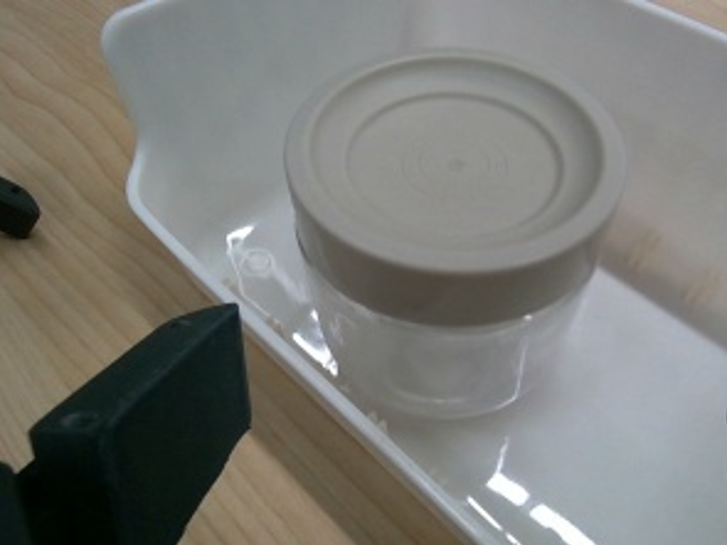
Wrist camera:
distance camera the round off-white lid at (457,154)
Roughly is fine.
0.13 m

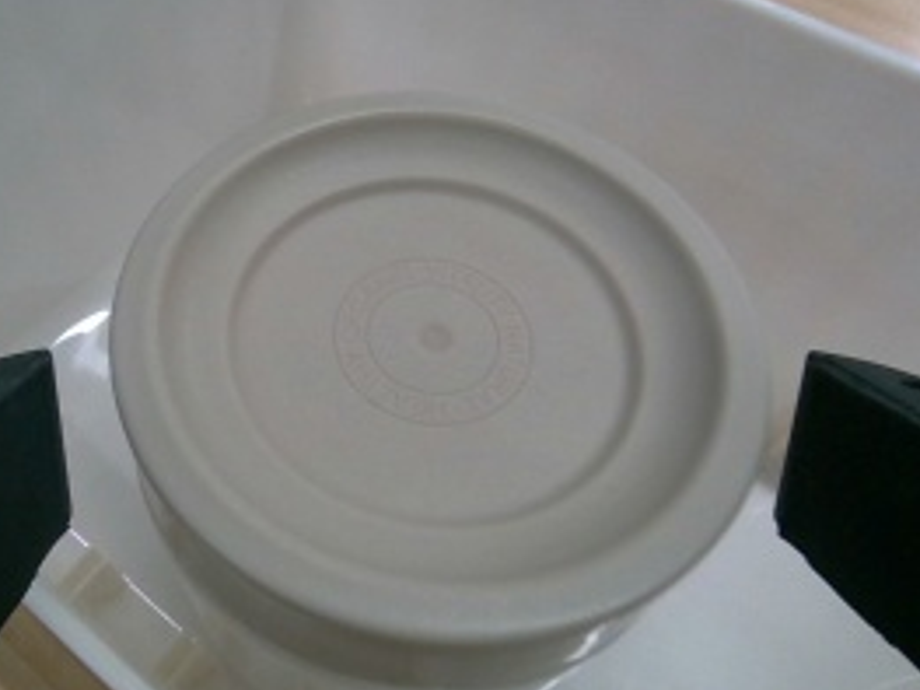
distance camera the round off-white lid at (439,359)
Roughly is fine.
0.10 m

